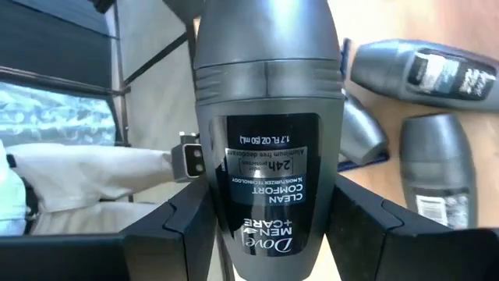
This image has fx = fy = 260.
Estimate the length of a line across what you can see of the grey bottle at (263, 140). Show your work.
True size ≈ 4.4 cm
Endpoints: (200, 140), (339, 140)
Size in the image = 339 − 200 = 139 px
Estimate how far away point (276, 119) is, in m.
0.070
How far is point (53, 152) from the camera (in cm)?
62.6
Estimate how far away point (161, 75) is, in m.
1.844
